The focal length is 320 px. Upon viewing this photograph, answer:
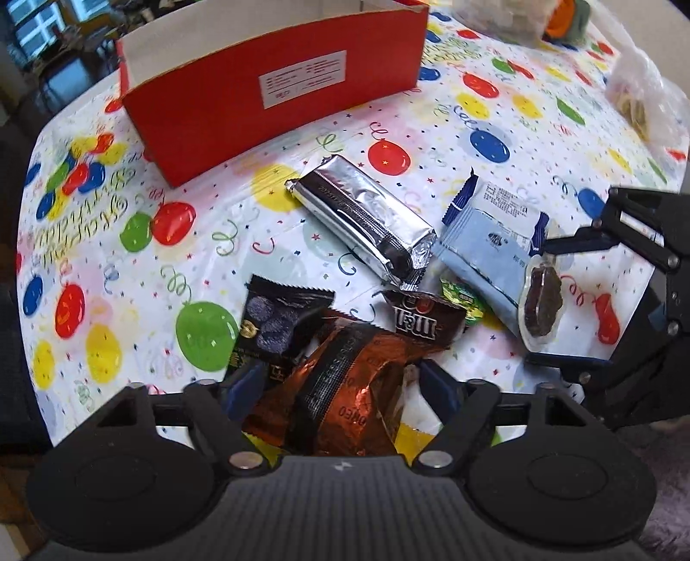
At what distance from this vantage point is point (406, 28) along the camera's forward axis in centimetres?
22.4

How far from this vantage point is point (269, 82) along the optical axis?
0.704 ft

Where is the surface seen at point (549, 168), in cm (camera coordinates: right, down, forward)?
(21.4, -12.3, 26.5)

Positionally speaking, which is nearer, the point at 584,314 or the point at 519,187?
the point at 584,314

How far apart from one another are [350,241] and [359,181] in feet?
0.156

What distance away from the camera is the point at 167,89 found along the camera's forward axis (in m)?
0.168

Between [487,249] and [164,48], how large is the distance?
422 mm

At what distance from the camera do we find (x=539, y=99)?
1.035ft

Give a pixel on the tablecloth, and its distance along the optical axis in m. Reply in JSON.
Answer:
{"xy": [130, 276], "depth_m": 0.219}

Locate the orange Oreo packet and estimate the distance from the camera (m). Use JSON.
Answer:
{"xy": [345, 389], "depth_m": 0.127}

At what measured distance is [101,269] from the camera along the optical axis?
0.222m

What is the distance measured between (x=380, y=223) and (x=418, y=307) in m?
0.066

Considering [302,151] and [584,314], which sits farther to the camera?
[302,151]

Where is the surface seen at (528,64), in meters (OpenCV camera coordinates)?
(0.299, -0.356, 0.359)

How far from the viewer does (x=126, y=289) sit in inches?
8.45

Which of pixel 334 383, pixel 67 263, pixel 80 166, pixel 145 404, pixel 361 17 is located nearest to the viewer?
pixel 145 404

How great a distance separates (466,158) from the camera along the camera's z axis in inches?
10.43

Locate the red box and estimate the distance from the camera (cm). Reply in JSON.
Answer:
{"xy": [268, 99], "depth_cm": 23.0}

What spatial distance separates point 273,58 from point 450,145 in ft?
0.576

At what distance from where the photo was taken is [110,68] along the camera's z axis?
1634mm
